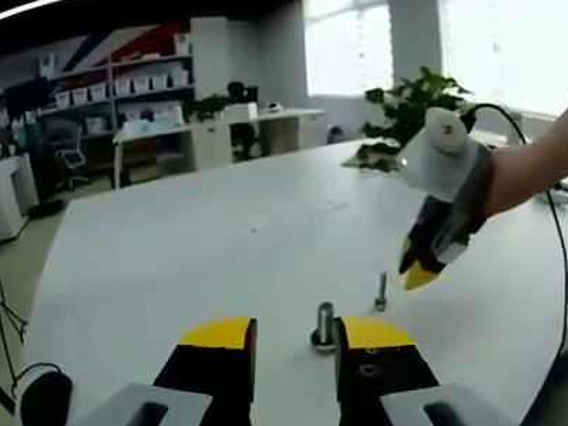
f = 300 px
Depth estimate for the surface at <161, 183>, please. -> 1.056 metres
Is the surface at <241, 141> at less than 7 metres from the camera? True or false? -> True
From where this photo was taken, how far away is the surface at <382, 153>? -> 0.970 metres
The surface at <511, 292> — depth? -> 0.366 metres
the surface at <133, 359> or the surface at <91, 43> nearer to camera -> The surface at <133, 359>
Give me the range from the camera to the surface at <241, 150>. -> 3.978 metres
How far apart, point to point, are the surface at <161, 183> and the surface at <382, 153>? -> 0.801 metres
